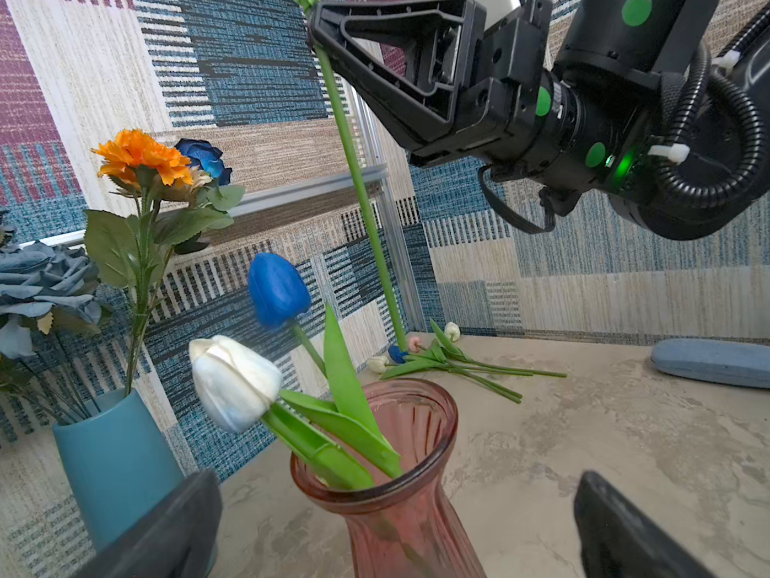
Prompt: How wide is the white tulip at (235, 376), so I know how far to open the claw?
Response: 3.9 centimeters

Prompt: the blue tulip at (279, 292) or the blue case at (749, 365) nearer to camera
Response: the blue tulip

Prompt: What's the range from the camera to the blue vase at (121, 466)?
Response: 36.5 centimeters

